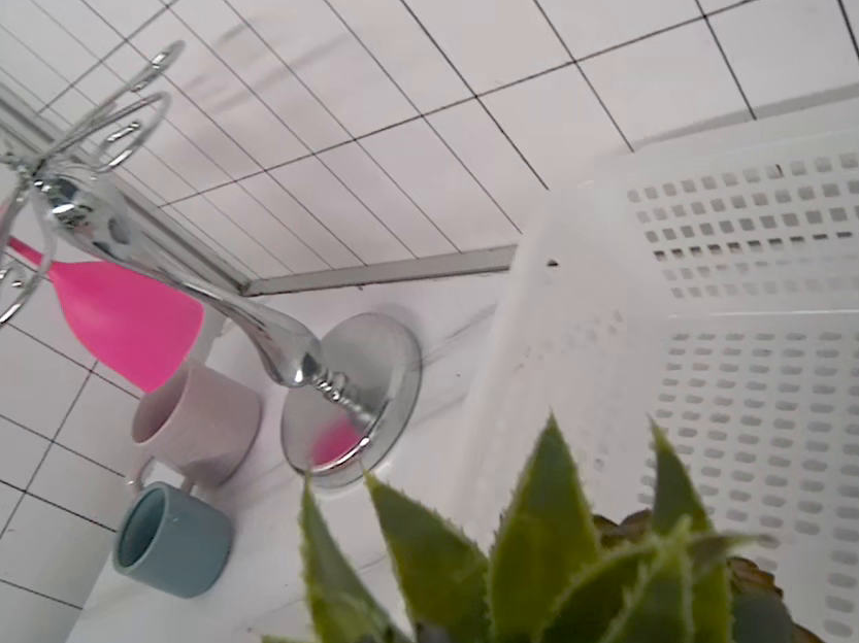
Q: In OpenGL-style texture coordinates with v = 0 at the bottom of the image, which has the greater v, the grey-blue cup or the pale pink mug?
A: The pale pink mug
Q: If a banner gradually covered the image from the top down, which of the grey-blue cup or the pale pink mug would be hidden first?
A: The pale pink mug
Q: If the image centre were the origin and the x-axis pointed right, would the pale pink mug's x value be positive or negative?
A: Negative
